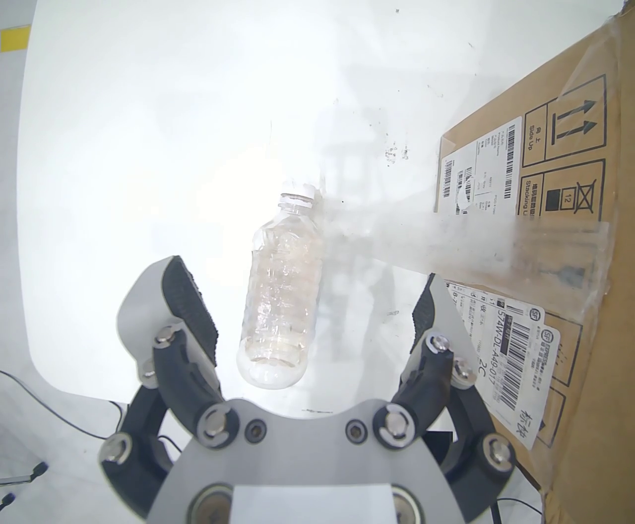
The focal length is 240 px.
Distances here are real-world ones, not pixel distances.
Measured point to point, the spot at x=275, y=77 and the spot at x=94, y=449 are 156.7 cm apart.
The spot at x=91, y=91 and the spot at x=102, y=96 are 1.5 cm apart.
The spot at x=275, y=77 has a depth from the camera of 22.1 cm.
Relative to the camera, the spot at x=91, y=91 sits at a depth of 21.8 cm.
From the viewpoint of this photo, the spot at x=376, y=55 is 21.9 cm away.
